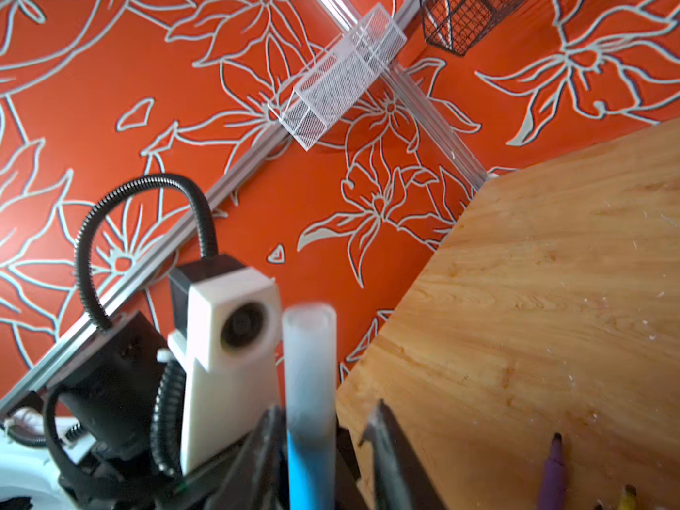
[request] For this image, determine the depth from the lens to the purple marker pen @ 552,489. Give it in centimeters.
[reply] ~27.8 centimeters
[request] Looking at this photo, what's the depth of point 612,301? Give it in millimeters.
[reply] ~360 millimeters
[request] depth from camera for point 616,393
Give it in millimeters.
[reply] ~301 millimeters
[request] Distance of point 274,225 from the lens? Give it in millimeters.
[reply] ~675 millimeters
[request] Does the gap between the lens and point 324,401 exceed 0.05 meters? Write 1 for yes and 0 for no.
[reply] 1
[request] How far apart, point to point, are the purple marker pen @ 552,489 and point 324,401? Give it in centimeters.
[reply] ~29.1 centimeters
